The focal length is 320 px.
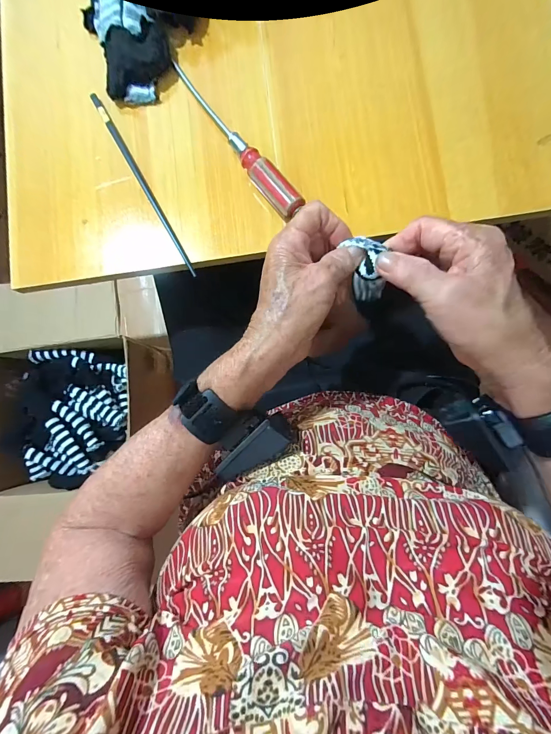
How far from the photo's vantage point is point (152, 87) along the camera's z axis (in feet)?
1.142

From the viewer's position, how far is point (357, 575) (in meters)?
0.187

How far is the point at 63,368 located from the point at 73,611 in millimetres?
513

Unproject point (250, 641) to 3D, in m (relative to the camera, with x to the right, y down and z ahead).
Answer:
(-0.013, 0.141, 0.166)

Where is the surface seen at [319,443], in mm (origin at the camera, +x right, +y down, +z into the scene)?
(37, 65, 271)

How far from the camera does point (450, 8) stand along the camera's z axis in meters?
0.326

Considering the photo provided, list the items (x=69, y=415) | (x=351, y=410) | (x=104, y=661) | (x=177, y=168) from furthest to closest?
(x=69, y=415), (x=177, y=168), (x=351, y=410), (x=104, y=661)

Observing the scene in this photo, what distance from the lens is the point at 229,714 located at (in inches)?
5.44

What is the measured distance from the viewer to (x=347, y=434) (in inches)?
10.79

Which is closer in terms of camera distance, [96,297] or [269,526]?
[269,526]

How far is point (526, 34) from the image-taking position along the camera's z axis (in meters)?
0.317

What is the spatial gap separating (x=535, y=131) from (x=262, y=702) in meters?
0.490

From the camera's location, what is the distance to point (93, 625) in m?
0.181

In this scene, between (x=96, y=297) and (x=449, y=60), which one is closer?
(x=449, y=60)

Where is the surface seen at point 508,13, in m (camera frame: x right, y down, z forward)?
(0.229, -0.349, 0.318)

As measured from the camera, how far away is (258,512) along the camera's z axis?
0.718ft

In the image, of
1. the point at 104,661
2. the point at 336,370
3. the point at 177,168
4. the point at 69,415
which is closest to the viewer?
the point at 104,661

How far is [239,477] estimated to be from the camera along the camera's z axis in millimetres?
281

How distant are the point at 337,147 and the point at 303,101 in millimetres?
64

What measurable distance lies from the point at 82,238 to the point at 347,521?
373 mm

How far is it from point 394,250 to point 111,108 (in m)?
0.352

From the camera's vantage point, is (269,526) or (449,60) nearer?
(269,526)

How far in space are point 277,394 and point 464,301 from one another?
0.216 m
